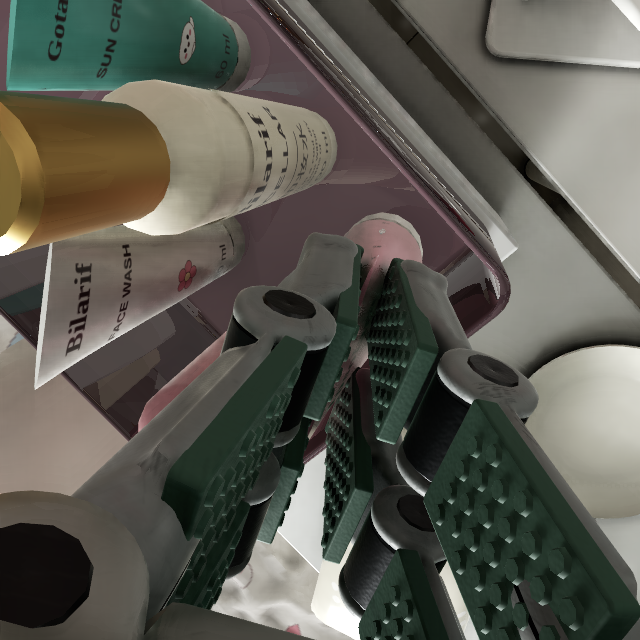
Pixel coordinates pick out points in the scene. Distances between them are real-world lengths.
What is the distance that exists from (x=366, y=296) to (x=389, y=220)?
0.356 feet

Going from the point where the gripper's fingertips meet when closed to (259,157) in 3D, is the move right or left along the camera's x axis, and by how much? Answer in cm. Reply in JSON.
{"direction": "left", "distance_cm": 2.0}

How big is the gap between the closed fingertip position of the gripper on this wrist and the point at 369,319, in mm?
14

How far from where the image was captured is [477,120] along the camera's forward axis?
40.07 inches

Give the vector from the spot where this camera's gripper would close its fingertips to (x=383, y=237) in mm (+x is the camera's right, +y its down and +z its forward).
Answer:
(13, -36, 36)

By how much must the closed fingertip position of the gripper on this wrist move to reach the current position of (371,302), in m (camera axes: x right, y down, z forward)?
(0.006, -0.016, -0.002)

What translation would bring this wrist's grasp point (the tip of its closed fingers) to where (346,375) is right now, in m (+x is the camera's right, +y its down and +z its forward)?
(0.001, 0.001, 0.007)

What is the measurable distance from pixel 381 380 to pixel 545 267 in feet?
0.947

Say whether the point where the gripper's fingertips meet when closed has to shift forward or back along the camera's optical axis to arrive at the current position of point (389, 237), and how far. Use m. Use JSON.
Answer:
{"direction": "forward", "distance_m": 0.041}

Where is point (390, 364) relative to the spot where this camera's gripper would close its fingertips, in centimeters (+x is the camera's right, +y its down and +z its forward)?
(0.8, -0.4, -2.2)

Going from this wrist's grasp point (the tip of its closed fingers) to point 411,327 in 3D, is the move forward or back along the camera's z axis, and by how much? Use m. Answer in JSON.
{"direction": "back", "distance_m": 0.028}

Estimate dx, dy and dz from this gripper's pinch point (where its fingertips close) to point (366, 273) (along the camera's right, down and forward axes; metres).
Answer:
(0.005, -0.022, -0.012)

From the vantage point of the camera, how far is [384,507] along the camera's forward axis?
10.0cm

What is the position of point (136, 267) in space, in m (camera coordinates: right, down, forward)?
(-0.061, -0.018, 0.193)

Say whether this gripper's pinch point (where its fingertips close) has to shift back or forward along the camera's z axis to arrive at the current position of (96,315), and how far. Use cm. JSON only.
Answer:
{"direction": "forward", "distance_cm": 5.4}

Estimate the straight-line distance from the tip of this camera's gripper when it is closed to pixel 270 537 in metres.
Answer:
0.037

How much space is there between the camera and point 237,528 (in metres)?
0.087

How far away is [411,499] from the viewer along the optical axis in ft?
0.339

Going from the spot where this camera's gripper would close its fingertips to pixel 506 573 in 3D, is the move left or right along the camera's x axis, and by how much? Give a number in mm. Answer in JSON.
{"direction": "right", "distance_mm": 17}
